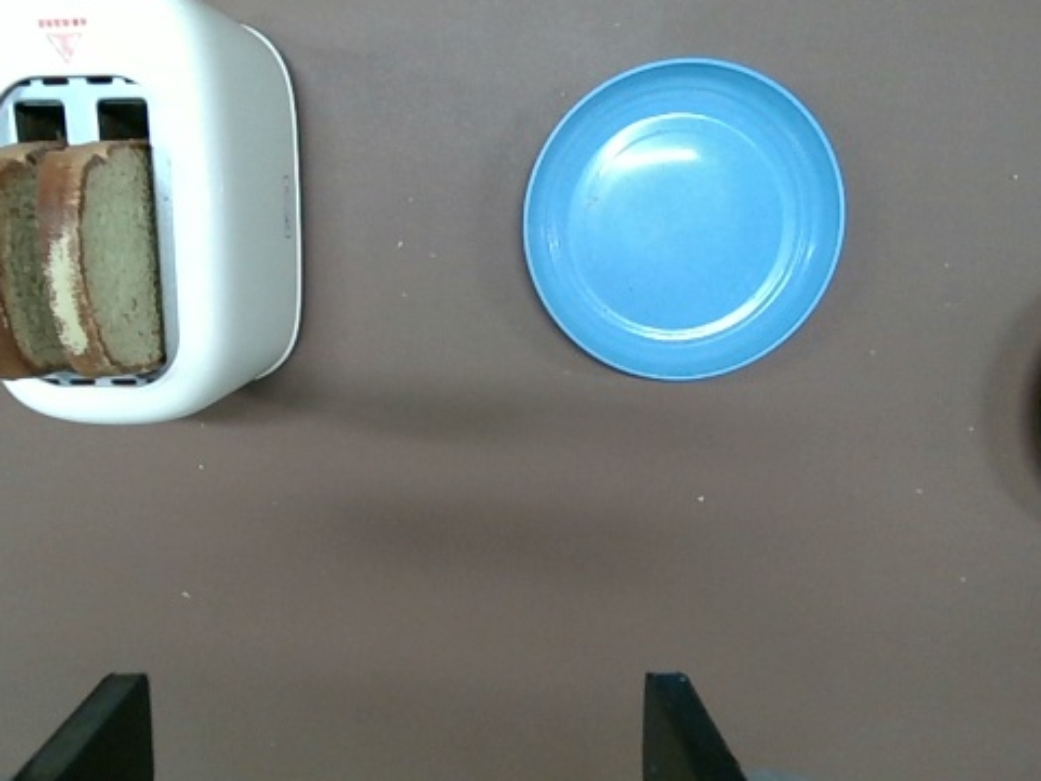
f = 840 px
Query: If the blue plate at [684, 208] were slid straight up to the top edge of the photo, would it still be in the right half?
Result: Yes
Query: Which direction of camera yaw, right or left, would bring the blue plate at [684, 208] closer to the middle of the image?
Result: Right
